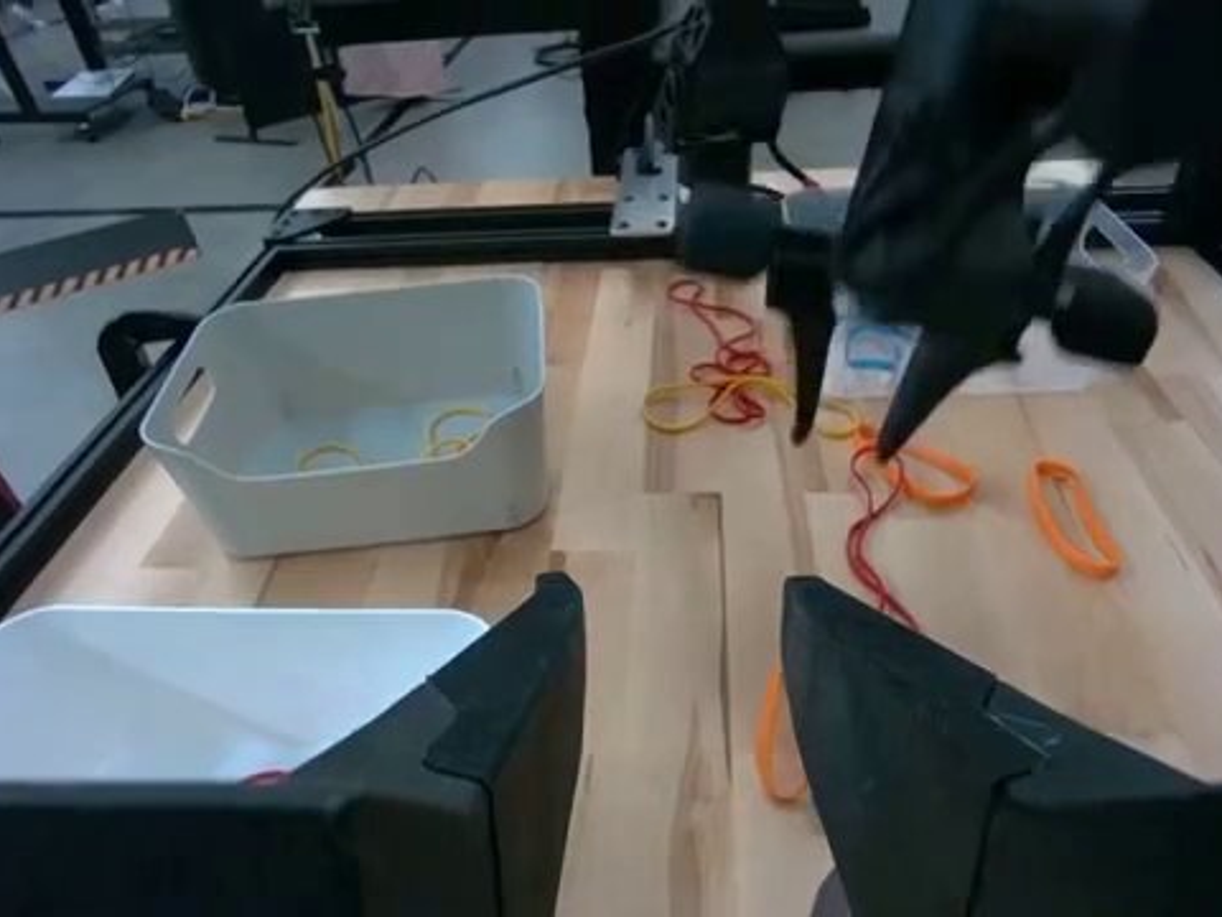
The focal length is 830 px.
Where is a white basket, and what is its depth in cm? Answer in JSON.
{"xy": [339, 368], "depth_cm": 50.6}
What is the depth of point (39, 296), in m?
2.615
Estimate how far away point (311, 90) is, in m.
1.065
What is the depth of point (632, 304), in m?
0.606
